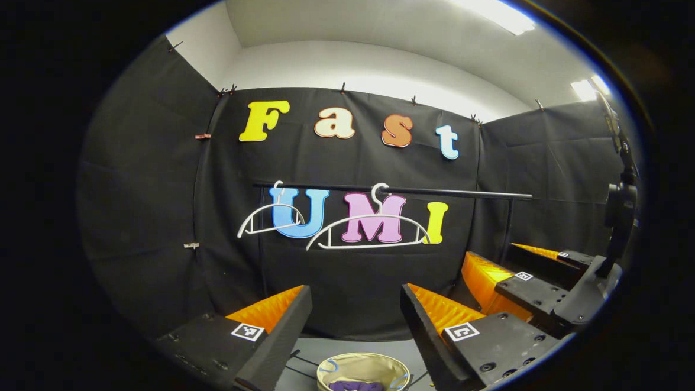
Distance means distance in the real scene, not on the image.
the spot at [352, 329] / the spot at [360, 301] distance:
334 millimetres
depth reading for the spot at [393, 190]:
500 millimetres
the spot at [318, 132] depth value:
1022 millimetres
range to the spot at [343, 334]:
1057 millimetres
distance from camera to the spot at [343, 241]:
1048 millimetres
